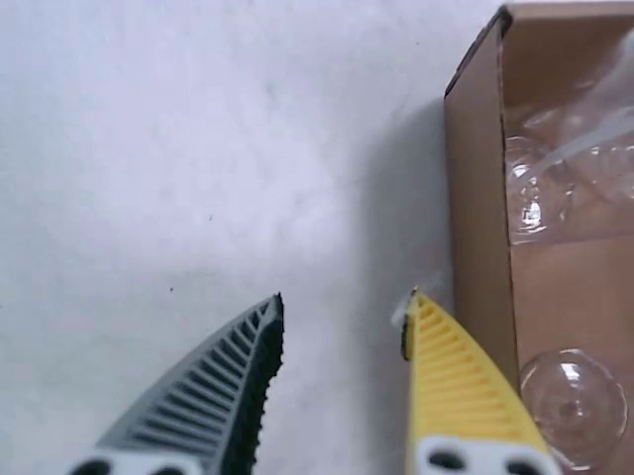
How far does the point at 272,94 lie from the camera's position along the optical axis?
0.556 feet

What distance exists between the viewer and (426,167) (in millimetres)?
170

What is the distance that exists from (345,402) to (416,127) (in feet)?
0.347

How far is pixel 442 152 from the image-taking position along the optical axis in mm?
171

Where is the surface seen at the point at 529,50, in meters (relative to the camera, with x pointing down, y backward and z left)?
(-0.054, -0.134, -0.066)

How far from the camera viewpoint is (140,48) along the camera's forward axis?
0.169 metres

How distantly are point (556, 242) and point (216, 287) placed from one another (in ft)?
0.410

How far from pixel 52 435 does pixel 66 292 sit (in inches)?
2.01

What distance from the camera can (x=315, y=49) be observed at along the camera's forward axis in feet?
0.561

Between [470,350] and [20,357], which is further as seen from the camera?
[20,357]

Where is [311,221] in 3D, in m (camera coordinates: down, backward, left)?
(-0.004, -0.167, -0.001)

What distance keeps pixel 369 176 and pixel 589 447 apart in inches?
4.89

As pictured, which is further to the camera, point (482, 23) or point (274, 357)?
point (482, 23)

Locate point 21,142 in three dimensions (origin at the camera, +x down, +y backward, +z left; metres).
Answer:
(-0.033, -0.165, 0.105)

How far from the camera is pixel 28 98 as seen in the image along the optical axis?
16.6cm

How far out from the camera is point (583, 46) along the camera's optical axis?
0.134 meters

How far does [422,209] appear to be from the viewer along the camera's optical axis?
0.169m

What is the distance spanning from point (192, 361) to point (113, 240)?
0.269ft

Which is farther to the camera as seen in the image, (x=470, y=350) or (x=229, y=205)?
(x=229, y=205)

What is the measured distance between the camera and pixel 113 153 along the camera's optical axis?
6.55 inches

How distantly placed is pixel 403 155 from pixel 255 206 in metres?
0.059
